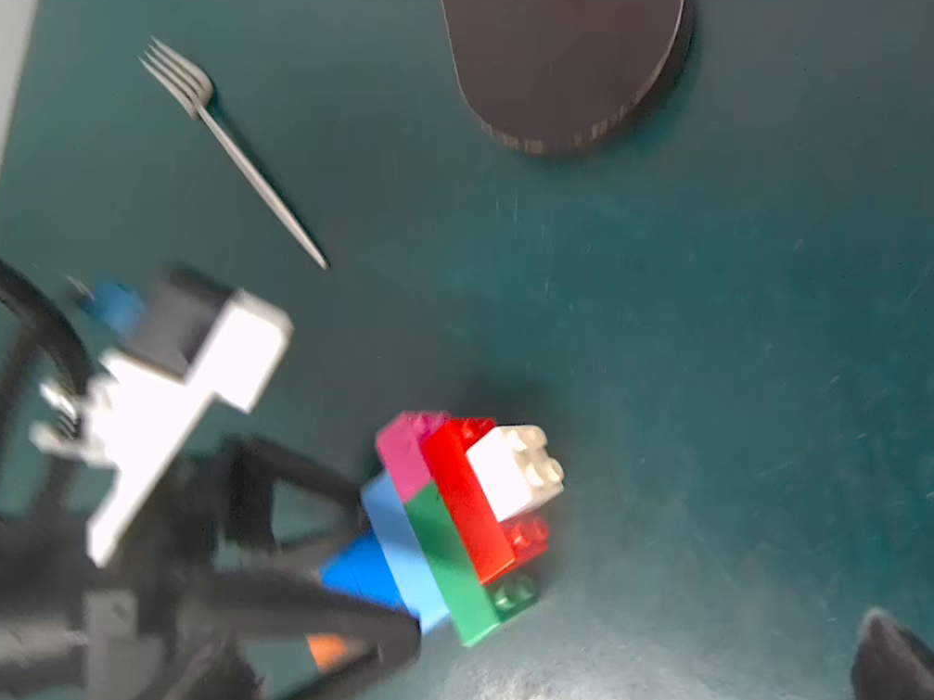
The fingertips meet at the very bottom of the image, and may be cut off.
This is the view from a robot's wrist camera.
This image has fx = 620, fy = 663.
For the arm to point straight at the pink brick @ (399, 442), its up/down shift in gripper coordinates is 8.1 centimetres down.
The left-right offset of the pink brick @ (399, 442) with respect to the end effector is 6.0 centimetres left.
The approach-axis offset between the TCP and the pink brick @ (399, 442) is 15.8 centimetres.
